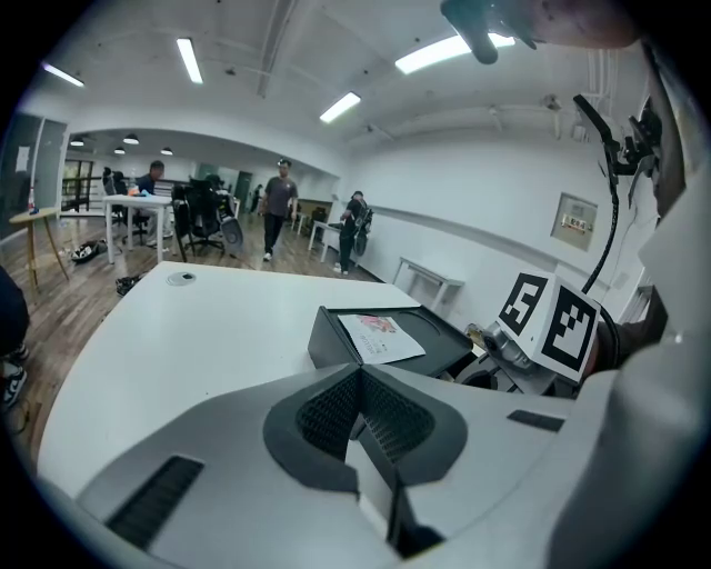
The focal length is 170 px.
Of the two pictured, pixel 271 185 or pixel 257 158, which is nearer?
pixel 271 185

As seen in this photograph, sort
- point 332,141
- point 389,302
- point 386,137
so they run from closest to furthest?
point 389,302
point 386,137
point 332,141

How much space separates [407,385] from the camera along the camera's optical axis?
0.077 metres

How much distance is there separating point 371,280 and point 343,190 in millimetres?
2821

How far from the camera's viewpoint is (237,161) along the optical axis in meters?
3.322

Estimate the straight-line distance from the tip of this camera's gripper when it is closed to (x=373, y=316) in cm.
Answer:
14.5

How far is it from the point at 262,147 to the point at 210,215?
8.014ft

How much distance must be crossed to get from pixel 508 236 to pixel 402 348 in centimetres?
230.7

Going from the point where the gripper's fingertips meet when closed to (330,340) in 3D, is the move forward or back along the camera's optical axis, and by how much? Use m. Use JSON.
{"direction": "forward", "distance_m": 0.076}

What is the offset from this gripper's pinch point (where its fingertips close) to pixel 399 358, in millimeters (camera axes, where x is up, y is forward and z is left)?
(-33, 70, -39)

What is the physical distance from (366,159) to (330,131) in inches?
46.23

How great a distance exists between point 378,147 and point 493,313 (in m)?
4.073

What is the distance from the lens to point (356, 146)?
3.805m

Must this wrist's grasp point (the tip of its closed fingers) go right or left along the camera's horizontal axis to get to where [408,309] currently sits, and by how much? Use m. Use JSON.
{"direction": "right", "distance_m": 0.093}

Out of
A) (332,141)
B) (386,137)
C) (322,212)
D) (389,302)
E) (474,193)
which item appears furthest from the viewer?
(322,212)

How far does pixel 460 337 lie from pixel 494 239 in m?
2.212

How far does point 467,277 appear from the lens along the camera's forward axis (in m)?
2.035

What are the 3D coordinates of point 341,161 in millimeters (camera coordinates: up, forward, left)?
(3264, 3948, 449)

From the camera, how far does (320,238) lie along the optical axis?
15.776ft

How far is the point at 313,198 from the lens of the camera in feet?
16.505

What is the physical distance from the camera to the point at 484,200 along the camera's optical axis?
1.767 metres

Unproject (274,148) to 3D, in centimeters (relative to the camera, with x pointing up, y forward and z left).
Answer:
(306.4, 299.2, 189.6)

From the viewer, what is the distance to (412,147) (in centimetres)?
259.9

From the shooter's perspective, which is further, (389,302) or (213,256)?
(213,256)

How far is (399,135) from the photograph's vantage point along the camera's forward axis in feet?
9.048

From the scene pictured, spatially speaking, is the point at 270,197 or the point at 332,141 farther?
the point at 332,141

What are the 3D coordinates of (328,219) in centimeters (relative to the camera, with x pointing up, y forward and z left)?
(186.0, 472.0, 88.0)
